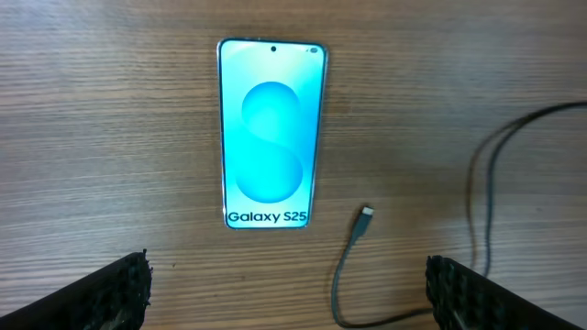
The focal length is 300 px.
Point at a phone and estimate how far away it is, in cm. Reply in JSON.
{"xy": [271, 71], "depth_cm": 19.5}
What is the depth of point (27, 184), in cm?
21.4
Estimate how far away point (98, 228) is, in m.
0.24
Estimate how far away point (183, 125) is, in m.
0.21
